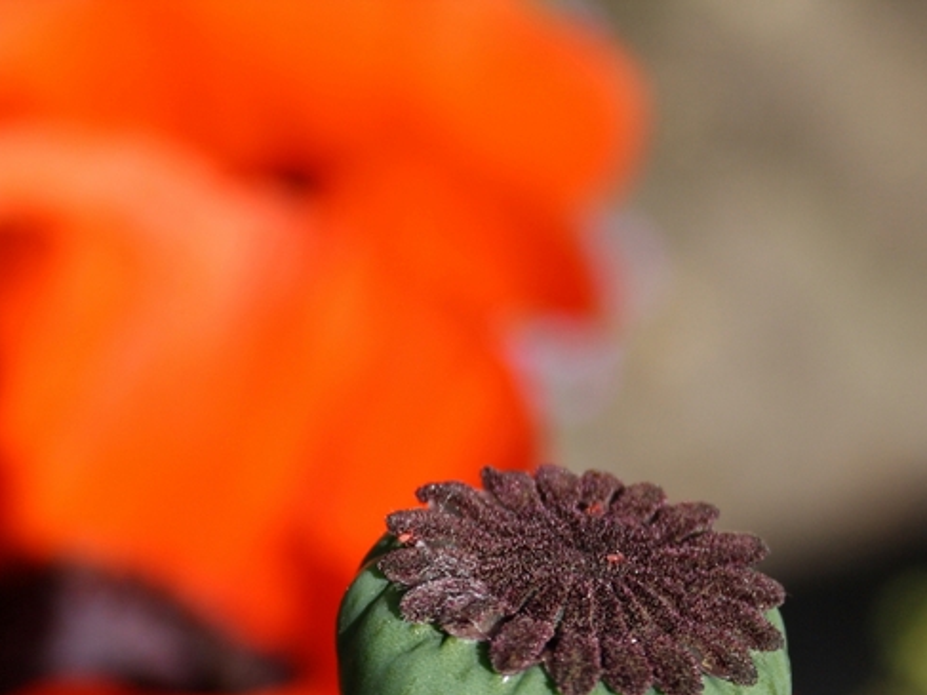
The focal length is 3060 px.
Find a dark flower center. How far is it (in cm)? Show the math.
Location: (585, 581)
Endpoints: (391, 532), (783, 638)
Span in the image = sqrt((783 - 391)^2 + (638 - 532)^2) = 406 px
Actual span: about 2.3 cm
Depth = focal length * actual span / span in the image = 3060 * 2.3 / 406 = 17.3 cm
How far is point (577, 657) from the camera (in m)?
0.167
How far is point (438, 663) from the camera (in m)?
0.170
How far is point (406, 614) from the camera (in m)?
0.168
